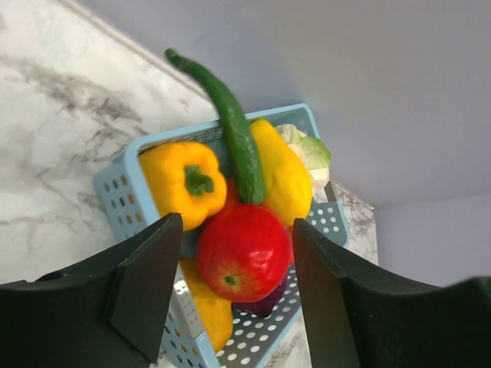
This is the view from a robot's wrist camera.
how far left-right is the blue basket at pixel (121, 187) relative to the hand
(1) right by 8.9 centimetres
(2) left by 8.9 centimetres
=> 2
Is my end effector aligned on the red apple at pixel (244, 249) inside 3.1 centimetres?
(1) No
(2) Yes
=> 1
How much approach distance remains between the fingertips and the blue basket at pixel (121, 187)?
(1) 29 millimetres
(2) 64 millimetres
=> 2
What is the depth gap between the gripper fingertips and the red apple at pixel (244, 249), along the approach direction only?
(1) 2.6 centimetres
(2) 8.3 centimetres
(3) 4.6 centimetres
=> 1
